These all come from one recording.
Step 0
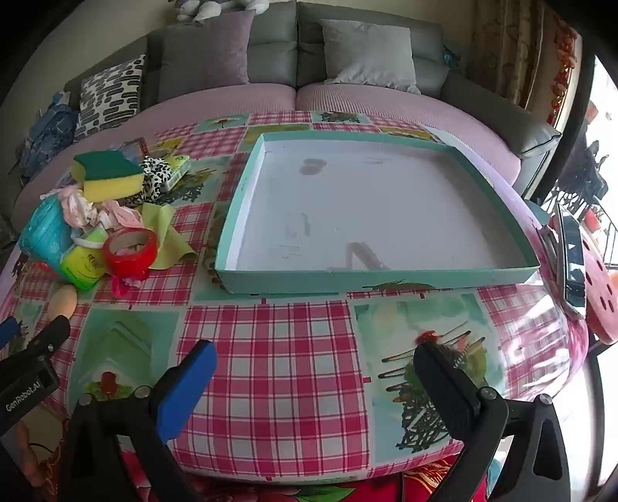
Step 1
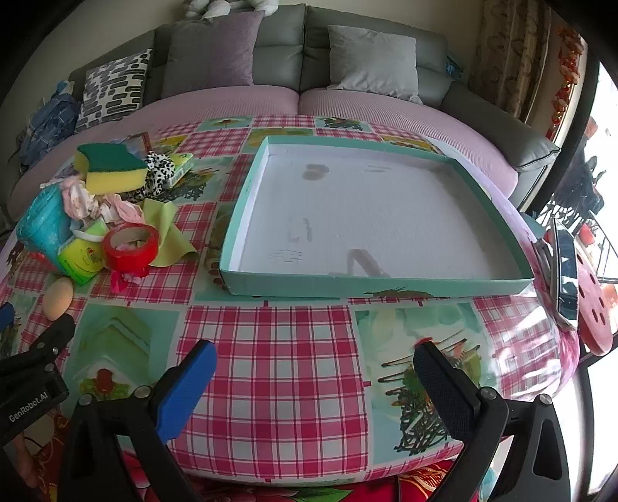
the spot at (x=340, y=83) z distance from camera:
70.0 cm
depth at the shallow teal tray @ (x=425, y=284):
15.9 cm
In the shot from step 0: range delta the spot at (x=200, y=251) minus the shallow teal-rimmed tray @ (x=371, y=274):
4.5 cm
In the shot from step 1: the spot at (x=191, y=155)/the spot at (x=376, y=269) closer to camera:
The spot at (x=376, y=269)
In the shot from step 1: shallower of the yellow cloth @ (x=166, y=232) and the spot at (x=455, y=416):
The spot at (x=455, y=416)
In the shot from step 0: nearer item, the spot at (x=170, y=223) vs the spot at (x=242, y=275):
The spot at (x=242, y=275)
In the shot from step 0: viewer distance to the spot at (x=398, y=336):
15.3 cm
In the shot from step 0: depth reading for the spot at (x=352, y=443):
11.1 cm
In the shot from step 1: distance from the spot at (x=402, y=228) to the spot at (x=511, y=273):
13.9 cm
